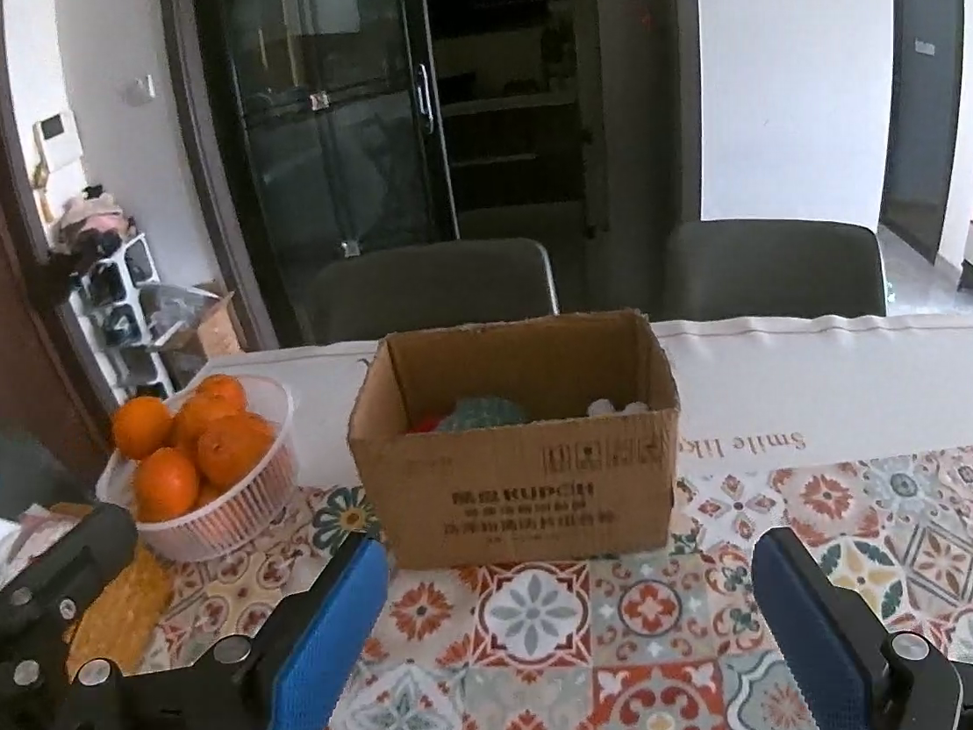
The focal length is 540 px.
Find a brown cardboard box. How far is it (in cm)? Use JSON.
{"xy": [525, 480], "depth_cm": 38.0}
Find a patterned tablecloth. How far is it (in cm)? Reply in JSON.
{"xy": [648, 629], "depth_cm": 38.5}
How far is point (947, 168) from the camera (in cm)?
229.6
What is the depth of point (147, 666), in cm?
34.2
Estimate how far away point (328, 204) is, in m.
1.569
